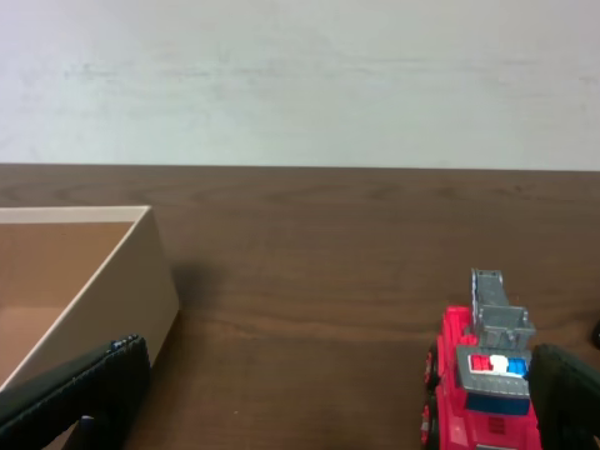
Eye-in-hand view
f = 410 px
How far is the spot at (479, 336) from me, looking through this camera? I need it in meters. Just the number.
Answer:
0.219
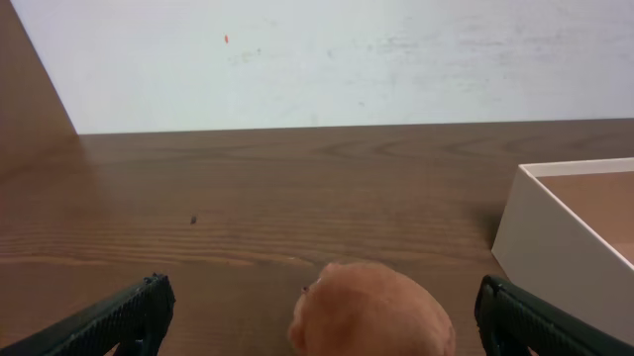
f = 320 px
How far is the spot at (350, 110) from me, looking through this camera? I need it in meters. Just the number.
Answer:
0.600
